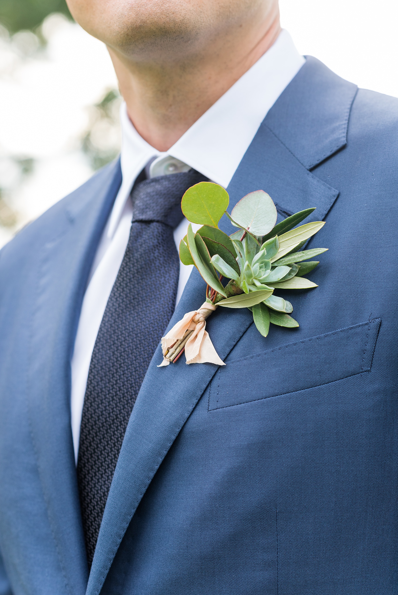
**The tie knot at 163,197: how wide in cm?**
3

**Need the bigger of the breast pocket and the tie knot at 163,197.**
breast pocket

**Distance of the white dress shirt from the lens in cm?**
42

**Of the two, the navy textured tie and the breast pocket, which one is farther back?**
navy textured tie

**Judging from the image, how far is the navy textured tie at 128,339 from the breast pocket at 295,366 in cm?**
12

